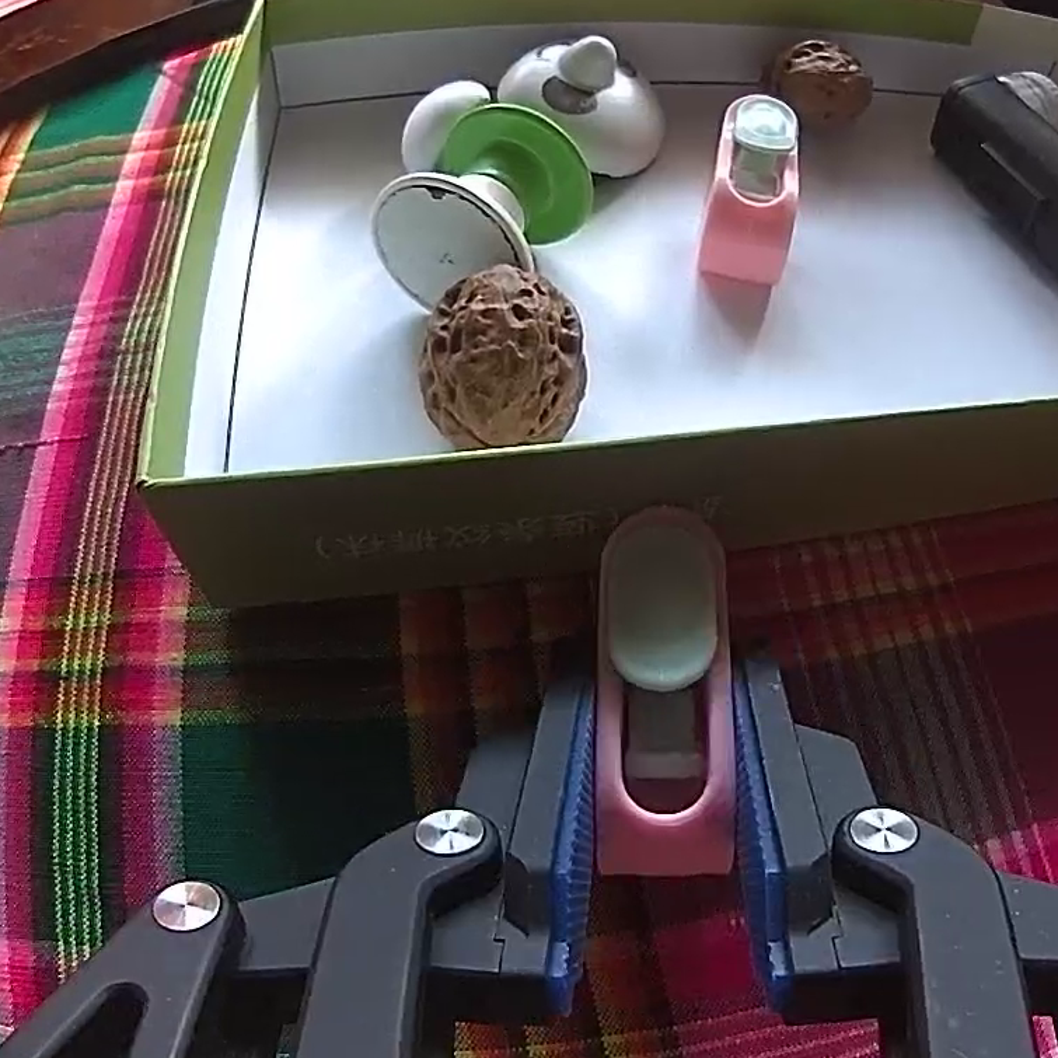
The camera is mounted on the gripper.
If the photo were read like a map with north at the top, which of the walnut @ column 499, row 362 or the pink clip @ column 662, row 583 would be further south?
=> the pink clip
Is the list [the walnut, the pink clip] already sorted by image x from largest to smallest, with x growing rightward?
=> no
